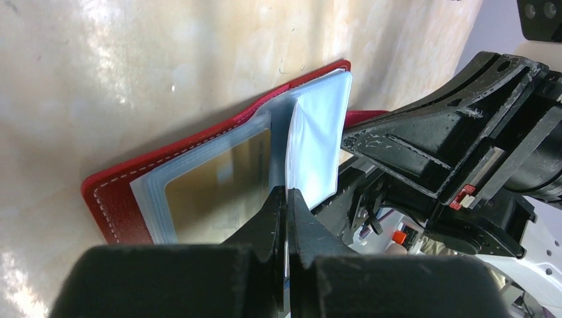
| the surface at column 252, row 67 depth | 12.4cm |
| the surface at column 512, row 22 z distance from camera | 47.7cm |
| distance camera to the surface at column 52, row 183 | 8.1cm |
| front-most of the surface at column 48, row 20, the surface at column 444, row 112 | the surface at column 48, row 20 |
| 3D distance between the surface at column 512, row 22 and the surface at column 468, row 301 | 62.6cm |
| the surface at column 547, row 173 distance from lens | 18.8cm |
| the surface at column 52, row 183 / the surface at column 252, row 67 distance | 8.3cm |
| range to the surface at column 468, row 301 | 3.0cm |
